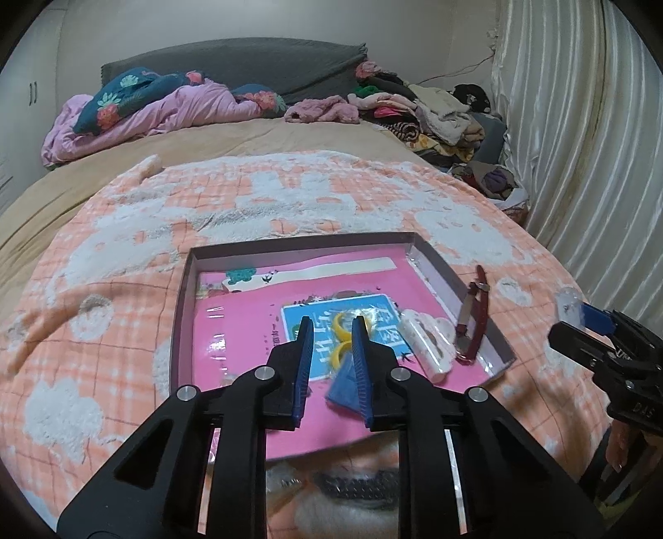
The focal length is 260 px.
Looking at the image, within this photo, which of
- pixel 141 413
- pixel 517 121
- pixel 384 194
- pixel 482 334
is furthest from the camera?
pixel 517 121

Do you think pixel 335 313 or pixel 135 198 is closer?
pixel 335 313

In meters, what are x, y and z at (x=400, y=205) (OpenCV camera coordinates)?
(0.144, -0.121, 0.507)

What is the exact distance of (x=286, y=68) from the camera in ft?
4.736

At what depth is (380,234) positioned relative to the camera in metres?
0.339

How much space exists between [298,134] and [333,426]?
101.2 centimetres

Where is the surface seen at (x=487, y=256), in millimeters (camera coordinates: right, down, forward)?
(283, -15, 399)

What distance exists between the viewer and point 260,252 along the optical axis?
0.972 feet

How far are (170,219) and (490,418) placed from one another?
1.487 ft

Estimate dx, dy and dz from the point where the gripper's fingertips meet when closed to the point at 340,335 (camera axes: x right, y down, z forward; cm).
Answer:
(0.9, 3.1, 10.3)

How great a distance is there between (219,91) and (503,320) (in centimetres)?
150.4

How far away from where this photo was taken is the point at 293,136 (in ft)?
2.958

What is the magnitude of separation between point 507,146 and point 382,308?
1.921 metres

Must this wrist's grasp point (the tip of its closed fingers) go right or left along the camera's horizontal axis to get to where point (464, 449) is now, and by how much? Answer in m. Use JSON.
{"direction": "right", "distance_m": 0.038}

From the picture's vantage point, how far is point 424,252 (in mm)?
338

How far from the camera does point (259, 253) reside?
0.296 metres

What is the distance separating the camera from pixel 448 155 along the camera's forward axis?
1.507 metres

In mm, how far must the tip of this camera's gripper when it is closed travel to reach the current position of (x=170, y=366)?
129

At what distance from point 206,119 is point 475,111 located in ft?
6.185

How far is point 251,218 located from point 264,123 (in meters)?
0.957

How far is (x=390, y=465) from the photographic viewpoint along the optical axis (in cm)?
15.2

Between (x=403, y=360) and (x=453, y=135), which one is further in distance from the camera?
(x=453, y=135)

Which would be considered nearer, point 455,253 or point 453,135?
point 455,253

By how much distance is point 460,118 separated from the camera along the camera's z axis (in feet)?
4.560

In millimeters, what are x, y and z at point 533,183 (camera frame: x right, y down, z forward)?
(1372, -546, 1265)

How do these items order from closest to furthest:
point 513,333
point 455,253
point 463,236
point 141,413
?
1. point 141,413
2. point 513,333
3. point 455,253
4. point 463,236

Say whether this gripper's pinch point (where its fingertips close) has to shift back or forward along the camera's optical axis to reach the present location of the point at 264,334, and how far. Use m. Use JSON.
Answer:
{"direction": "forward", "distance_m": 0.101}
